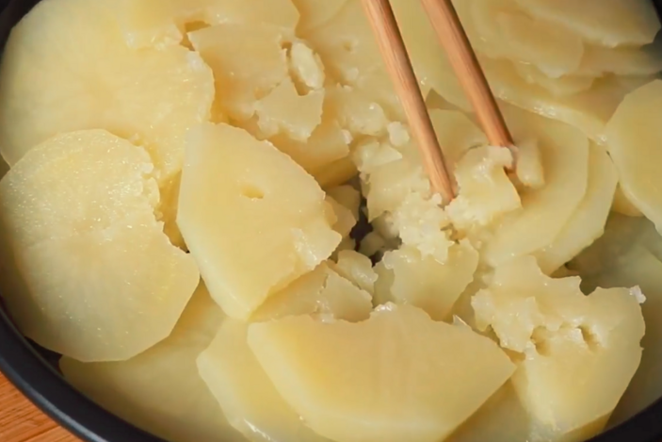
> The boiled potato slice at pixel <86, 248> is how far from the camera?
33.9 centimeters
